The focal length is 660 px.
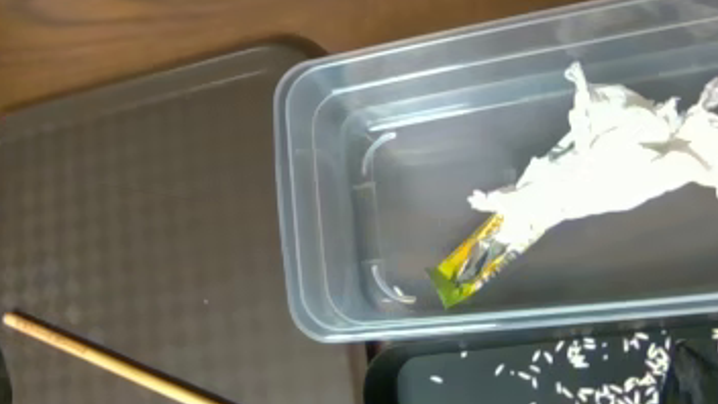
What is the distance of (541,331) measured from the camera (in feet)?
1.208

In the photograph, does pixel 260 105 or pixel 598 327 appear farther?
pixel 260 105

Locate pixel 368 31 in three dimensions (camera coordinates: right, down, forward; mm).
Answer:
(6, -110, 421)

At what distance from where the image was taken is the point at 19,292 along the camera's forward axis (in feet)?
1.505

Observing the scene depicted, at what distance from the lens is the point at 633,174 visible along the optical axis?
12.63 inches

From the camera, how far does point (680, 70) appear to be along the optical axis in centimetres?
36.3

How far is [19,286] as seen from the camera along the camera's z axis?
1.507 ft

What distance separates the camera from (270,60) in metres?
0.431

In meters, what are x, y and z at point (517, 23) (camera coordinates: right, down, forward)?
(0.076, -0.086, 0.316)

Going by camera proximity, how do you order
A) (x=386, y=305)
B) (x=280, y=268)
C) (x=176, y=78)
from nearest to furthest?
(x=386, y=305), (x=280, y=268), (x=176, y=78)

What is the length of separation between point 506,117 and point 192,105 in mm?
209

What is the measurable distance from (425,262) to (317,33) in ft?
0.543

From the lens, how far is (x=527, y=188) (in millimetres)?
327

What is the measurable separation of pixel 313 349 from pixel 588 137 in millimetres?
197

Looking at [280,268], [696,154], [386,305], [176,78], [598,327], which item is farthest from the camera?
[176,78]

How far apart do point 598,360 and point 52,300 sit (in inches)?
13.76

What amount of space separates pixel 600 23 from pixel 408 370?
8.32 inches

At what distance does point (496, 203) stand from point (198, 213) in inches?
7.89

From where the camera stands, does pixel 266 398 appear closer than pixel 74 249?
Yes

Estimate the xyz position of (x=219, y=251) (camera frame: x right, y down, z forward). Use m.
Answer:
(-0.090, 0.031, 0.424)

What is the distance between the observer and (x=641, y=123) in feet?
1.050

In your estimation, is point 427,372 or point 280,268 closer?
point 427,372

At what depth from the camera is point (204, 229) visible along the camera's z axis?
42.9cm
